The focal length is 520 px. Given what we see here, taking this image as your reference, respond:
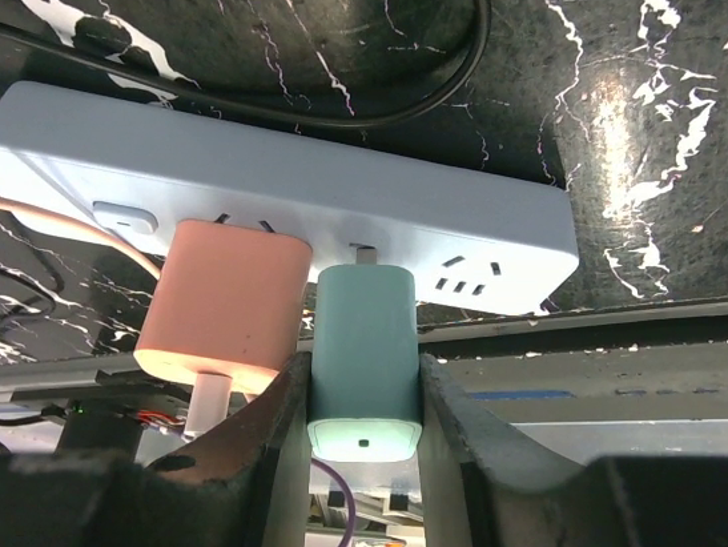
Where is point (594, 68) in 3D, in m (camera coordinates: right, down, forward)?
(0.057, -0.050, 0.128)

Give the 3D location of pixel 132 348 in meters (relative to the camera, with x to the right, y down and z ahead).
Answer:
(-0.152, 0.049, 0.341)

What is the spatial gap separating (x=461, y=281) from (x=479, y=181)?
0.032 metres

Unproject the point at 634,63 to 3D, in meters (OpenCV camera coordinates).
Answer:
(0.065, -0.051, 0.126)

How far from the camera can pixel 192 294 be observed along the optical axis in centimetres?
14.2

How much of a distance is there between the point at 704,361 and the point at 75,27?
29.8cm

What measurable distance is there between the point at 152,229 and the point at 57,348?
0.256 metres

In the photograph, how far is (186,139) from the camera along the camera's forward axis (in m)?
0.151

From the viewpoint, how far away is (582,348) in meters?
0.267

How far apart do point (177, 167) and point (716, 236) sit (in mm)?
177

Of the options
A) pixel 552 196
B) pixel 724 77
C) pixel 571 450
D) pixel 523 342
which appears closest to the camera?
pixel 724 77

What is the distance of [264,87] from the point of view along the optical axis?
0.145 metres

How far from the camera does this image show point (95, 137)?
0.146 meters

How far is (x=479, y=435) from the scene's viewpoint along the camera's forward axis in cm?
8.5

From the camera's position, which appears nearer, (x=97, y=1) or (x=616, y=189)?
(x=97, y=1)

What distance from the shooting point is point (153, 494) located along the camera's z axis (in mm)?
42

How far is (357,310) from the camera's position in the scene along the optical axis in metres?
0.131

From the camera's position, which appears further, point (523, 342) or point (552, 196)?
point (523, 342)

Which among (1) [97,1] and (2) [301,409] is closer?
(2) [301,409]

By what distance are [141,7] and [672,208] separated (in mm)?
165

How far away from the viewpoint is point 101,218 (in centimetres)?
15.6

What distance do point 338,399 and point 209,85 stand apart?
0.094 m

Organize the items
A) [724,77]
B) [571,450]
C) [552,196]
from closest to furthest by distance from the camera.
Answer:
[724,77]
[552,196]
[571,450]
